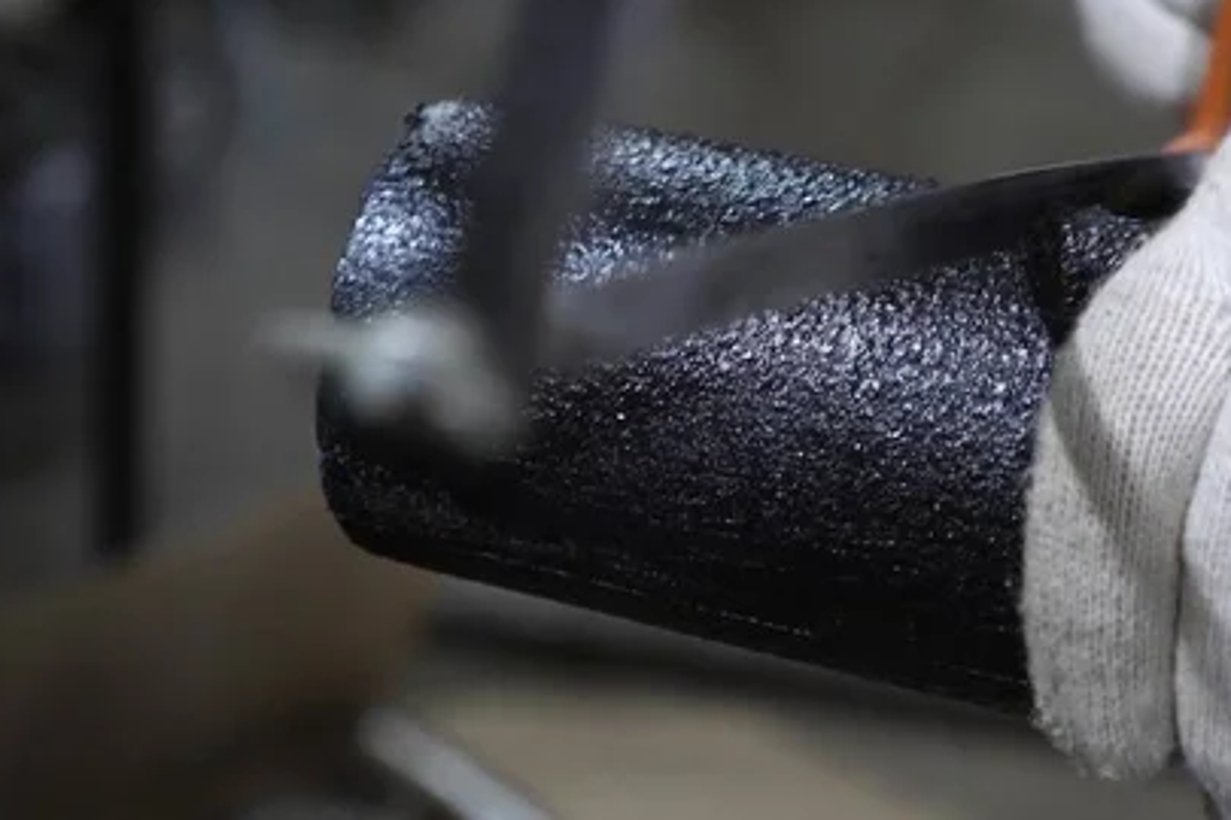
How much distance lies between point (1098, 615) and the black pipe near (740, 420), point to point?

about 6 cm

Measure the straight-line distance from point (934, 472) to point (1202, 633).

about 4 cm

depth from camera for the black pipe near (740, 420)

about 42 cm

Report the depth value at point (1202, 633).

about 40 cm

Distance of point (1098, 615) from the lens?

about 40 cm

